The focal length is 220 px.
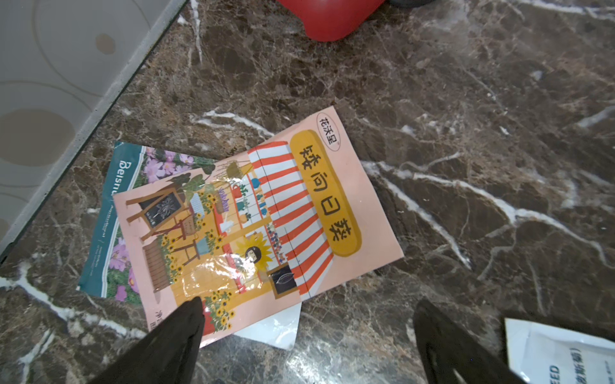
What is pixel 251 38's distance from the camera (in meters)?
0.19

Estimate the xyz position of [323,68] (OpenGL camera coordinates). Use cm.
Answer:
(1.6, 9.6, -17.9)

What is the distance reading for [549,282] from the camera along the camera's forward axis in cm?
14.0

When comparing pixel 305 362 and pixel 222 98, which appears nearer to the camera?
pixel 305 362

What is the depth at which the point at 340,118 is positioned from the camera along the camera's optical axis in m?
0.17

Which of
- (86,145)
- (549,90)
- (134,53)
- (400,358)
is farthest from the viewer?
(134,53)

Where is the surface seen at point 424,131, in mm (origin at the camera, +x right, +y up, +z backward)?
(91, 43, -163)

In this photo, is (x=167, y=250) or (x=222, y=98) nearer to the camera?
(x=167, y=250)

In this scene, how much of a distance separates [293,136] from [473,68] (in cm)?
15.0

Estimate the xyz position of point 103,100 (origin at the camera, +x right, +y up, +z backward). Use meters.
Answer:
(-0.225, 0.096, -0.241)

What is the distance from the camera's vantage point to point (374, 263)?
141 millimetres

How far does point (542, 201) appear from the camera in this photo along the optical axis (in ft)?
0.49

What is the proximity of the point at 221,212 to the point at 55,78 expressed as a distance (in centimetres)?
21.4

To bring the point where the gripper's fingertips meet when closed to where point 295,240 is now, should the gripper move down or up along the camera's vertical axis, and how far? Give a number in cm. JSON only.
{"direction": "up", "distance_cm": 1.9}

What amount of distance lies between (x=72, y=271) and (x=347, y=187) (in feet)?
0.74

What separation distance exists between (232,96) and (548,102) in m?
0.24

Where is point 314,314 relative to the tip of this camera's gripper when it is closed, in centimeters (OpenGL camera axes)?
(0.7, -2.9, -5.3)

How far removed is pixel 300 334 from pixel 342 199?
0.09 m

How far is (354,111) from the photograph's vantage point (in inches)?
6.71

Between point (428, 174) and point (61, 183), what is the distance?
0.30m

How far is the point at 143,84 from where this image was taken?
19.2cm

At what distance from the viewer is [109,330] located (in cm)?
16.1

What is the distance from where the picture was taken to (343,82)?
17.5 cm

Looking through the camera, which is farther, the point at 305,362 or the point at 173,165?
the point at 173,165

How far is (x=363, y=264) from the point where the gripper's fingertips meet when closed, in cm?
6.1

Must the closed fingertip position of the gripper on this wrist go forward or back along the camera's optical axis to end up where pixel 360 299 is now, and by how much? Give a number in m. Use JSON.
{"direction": "forward", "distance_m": 0.053}

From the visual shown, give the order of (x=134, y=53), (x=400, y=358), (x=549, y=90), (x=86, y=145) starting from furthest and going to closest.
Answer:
(x=134, y=53), (x=86, y=145), (x=549, y=90), (x=400, y=358)
